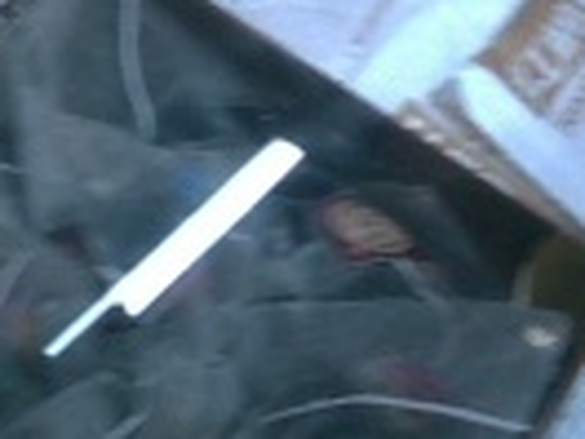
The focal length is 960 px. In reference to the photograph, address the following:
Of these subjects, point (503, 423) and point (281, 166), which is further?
point (281, 166)

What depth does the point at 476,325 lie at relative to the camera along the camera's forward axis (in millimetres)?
153

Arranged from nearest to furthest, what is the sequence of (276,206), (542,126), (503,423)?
(503,423), (276,206), (542,126)

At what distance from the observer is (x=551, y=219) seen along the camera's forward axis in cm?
17.5

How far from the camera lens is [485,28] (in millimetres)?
219

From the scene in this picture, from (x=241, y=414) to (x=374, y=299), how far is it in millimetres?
30

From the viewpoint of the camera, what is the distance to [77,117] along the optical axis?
6.87 inches

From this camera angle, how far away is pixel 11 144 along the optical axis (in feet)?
0.557

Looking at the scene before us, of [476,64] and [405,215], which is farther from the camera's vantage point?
[476,64]

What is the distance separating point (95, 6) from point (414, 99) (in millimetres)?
68

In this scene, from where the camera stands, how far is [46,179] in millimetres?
165

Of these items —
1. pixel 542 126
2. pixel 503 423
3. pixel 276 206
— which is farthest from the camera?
pixel 542 126

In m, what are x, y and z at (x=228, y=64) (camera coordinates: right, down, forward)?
(-0.013, -0.031, 0.190)

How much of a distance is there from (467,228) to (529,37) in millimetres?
63

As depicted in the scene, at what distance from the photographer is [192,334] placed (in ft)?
0.507

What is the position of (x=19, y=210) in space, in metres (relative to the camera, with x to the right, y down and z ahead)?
(-0.047, -0.001, 0.162)

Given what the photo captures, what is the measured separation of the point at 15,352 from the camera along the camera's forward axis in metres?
0.141

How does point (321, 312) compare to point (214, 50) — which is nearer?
point (321, 312)

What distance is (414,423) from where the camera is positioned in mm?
148

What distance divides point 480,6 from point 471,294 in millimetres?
82

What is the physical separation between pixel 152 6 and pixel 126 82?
19 mm

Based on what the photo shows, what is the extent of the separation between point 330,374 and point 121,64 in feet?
0.232

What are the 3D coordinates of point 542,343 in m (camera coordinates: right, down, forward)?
(0.036, 0.017, 0.150)
